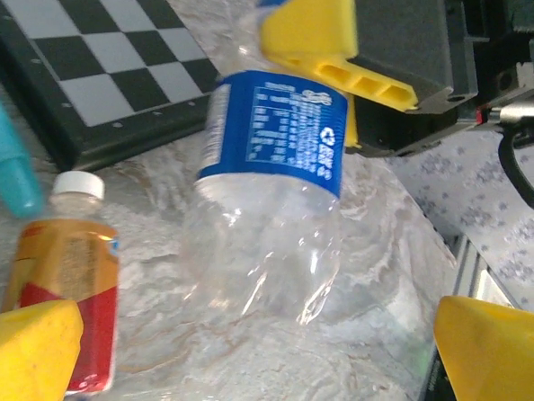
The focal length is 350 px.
Tell me whether the jaws would still fall short of the blue cap @ (11, 176) once pushed 200 millimeters along their axis. Reply YES or NO.
NO
Need to align with the checkerboard @ (109, 77): what's my horizontal and vertical correction?
117 millimeters to the left, 29 millimeters up
Which way should I jog the tool to line it up with the blue cap @ (11, 176), left or right?
left
Which side would I find the white cap @ (73, 181) on relative to my fingers, left or right?
left
Looking down the gripper's axis, how far ahead of the tips is the white cap @ (73, 181)?
roughly 137 millimeters
